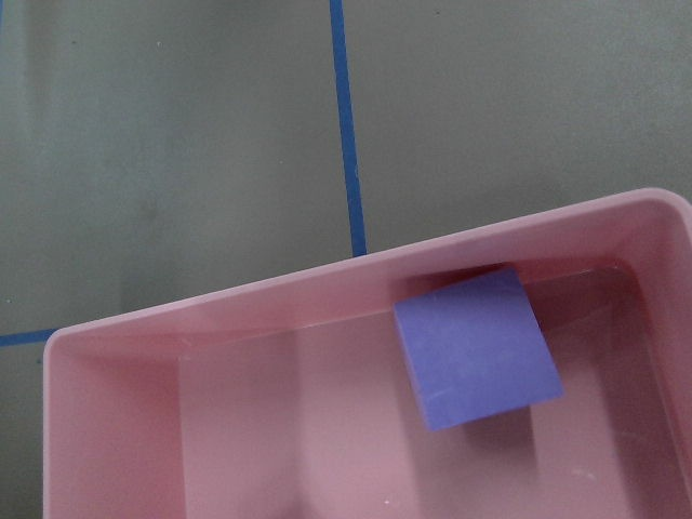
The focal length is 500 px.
Please work out how wide the purple cube is. (in cm) Answer in a sentence.
The purple cube measures 6.3 cm across.

Estimate depth: the purple cube. (in cm) Answer in a sentence.
Looking through the camera, the purple cube is about 23.5 cm away.

